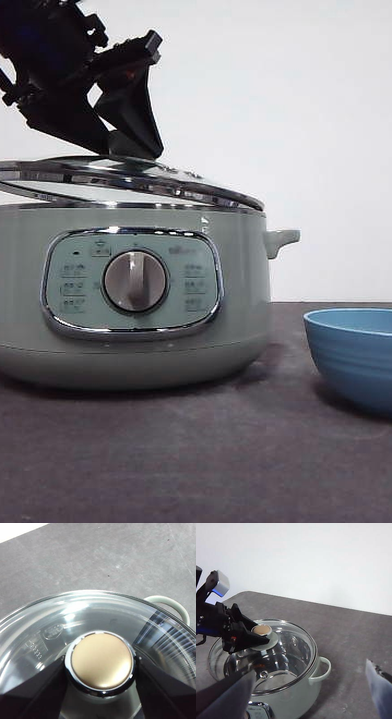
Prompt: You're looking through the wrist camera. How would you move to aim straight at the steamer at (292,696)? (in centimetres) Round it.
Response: 4 left, 20 down

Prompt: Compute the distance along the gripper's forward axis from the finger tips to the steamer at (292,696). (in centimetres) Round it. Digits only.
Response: 22

